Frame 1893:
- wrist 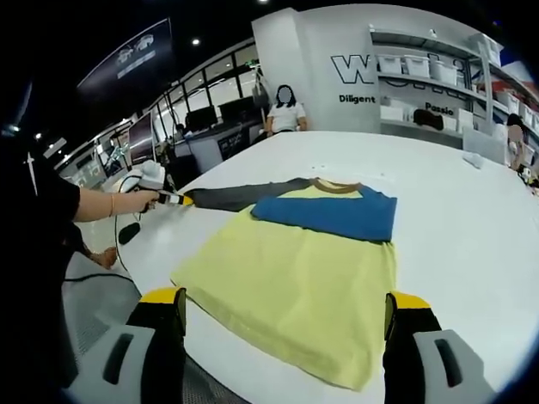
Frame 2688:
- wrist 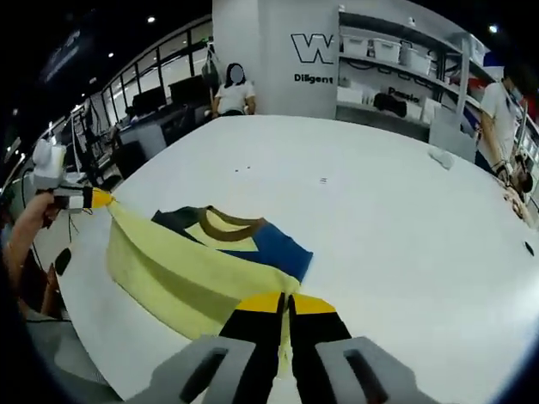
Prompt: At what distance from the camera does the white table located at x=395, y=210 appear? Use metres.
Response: about 0.323 m

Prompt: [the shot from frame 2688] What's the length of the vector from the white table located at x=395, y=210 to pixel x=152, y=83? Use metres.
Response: about 4.938 m

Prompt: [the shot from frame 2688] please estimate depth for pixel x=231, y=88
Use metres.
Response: about 1.835 m

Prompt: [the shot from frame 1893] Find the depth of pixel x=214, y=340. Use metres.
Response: about 0.186 m

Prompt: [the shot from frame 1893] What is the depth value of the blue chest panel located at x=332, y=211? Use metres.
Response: about 0.364 m

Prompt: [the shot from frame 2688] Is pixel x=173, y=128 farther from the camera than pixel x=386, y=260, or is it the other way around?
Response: pixel x=173, y=128

